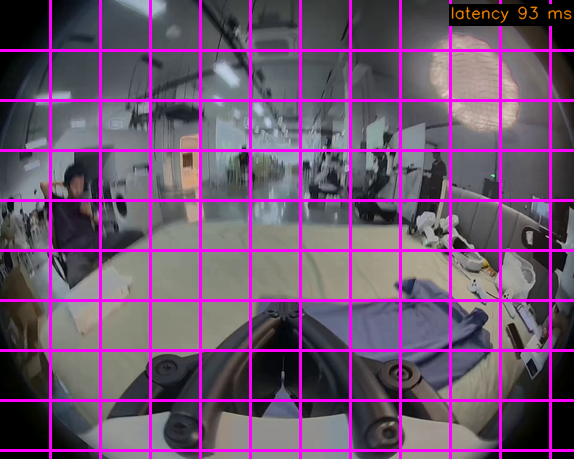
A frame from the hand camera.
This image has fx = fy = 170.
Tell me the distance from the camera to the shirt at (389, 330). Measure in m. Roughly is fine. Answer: The camera is 0.3 m from the shirt at (389, 330).
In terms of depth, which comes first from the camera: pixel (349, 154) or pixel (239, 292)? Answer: It's pixel (239, 292).
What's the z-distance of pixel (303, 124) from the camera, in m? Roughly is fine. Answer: It's roughly 6.1 m from the lens.
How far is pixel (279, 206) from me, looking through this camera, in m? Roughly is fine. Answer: Roughly 3.4 m.
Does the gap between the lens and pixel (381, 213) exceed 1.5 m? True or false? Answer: True
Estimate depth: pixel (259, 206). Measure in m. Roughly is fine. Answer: Pixel (259, 206) sits about 3.3 m away.
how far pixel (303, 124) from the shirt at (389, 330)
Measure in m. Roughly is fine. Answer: About 7.4 m apart.
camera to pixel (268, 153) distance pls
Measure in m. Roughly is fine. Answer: Around 6.5 m.
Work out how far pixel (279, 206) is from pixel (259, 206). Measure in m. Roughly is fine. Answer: ~0.4 m
